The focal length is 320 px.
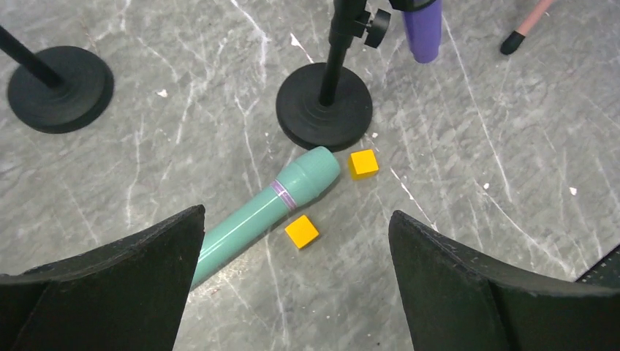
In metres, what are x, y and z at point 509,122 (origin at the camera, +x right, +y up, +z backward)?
(0.252, 0.069, -0.394)

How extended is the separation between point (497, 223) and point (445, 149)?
0.10 metres

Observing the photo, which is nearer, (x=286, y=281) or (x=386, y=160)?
(x=286, y=281)

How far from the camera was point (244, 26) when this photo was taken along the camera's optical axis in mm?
413

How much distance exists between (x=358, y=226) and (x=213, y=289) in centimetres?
16.5

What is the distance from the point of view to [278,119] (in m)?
0.37

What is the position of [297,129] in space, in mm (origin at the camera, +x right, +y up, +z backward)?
(-13, 54, -359)

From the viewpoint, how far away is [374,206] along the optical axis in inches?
13.89

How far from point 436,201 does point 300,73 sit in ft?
0.72

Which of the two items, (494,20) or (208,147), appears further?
(494,20)

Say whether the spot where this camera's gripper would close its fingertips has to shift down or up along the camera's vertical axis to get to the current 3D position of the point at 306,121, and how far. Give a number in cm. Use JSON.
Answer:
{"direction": "up", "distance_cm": 8.2}

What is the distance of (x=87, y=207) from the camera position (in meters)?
0.33

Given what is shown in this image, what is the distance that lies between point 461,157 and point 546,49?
0.716ft

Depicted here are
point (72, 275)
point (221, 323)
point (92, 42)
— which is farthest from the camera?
point (92, 42)

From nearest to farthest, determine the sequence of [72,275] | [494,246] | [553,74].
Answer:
[72,275]
[494,246]
[553,74]

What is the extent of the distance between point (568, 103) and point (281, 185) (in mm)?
391

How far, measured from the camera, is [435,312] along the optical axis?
9.4 cm

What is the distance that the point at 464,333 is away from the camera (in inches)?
3.05

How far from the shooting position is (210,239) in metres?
0.30

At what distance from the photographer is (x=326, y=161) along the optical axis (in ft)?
1.05

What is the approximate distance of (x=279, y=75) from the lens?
0.39 metres

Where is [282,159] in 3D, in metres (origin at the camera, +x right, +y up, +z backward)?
(-0.031, 0.021, -0.363)

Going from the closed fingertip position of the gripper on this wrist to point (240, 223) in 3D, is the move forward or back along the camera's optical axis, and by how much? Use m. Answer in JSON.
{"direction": "forward", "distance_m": 0.158}

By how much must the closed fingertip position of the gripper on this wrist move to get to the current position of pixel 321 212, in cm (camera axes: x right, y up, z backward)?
(1.9, -2.1, -19.8)

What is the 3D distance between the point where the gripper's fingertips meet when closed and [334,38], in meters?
0.18

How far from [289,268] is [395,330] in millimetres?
124

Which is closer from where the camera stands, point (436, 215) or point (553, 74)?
point (436, 215)
